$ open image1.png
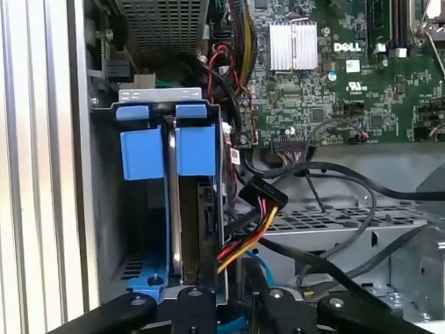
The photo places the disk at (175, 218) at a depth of 19.5 cm.
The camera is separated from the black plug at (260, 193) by 18.8 cm.
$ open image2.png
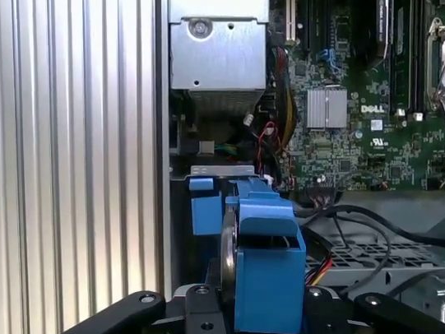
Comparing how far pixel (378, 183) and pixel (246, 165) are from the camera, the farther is pixel (378, 183).
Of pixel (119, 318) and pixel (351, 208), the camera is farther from pixel (351, 208).
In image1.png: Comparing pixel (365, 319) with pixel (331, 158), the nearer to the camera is pixel (365, 319).
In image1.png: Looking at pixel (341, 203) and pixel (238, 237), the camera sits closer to pixel (238, 237).
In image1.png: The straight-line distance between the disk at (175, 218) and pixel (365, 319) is 11.9 cm.
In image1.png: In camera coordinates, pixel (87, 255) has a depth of 17.6 cm.
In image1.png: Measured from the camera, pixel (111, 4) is 19.2 cm away.
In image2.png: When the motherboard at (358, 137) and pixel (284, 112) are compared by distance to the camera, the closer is pixel (284, 112).
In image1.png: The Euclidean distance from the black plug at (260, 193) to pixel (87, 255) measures 9.6 cm.
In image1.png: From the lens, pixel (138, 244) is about 30.8 cm away.
